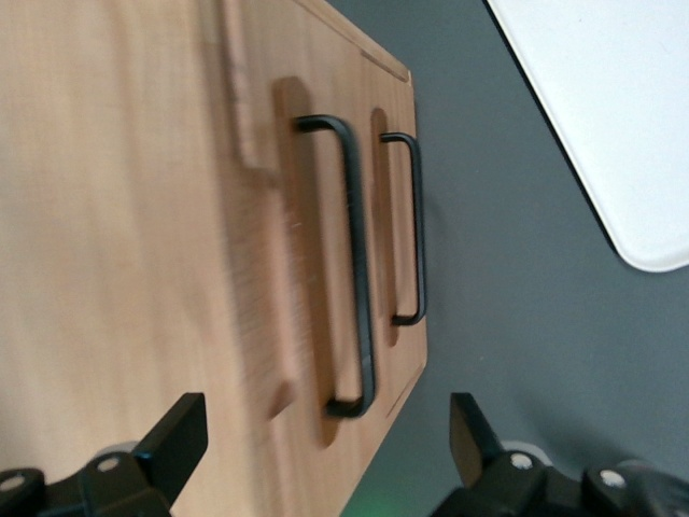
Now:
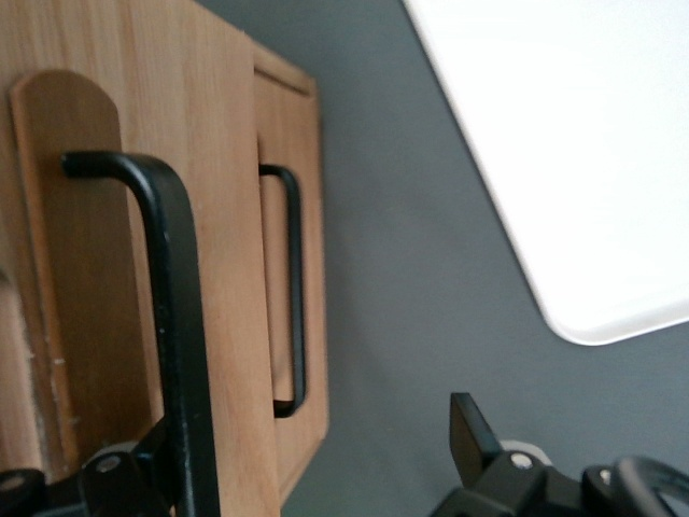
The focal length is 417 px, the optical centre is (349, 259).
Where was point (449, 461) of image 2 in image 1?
[535, 383]
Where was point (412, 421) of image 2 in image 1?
[501, 350]
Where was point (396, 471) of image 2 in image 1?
[488, 394]
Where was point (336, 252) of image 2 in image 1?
[431, 211]
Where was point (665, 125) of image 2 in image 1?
out of view
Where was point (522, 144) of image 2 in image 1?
[591, 107]
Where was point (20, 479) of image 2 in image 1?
on the gripper
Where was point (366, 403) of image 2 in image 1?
[460, 337]
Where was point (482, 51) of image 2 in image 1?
[553, 32]
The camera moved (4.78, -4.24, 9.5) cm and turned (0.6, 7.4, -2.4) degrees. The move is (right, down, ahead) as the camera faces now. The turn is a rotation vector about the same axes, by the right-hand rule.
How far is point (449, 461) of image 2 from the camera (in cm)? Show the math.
Match in image 1: (535, 383)
Lens distortion: small
Corrected for the turn = (535, 383) rotated by (-0.6, -7.4, 2.4) degrees = (469, 388)
Parallax in y = 388 - 461 = -73 px
Pixels from centre = 388 - 259 = 129 px
Depth = (focal length · move down - pixels from centre · move ahead) / parallax = (417 · (-4.24) - 129 · 9.5) / (-73) = (-1768.08 - 1225.5) / (-73) = -2993.58 / (-73) = 41.0 cm
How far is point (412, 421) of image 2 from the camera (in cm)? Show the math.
Match in image 1: (501, 350)
Lens distortion: small
Corrected for the turn = (501, 350) rotated by (-0.6, -7.4, 2.4) degrees = (439, 356)
Parallax in y = 356 - 421 = -65 px
Pixels from centre = 356 - 259 = 97 px
Depth = (focal length · move down - pixels from centre · move ahead) / parallax = (417 · (-4.24) - 97 · 9.5) / (-65) = (-1768.08 - 921.5) / (-65) = -2689.58 / (-65) = 41.4 cm
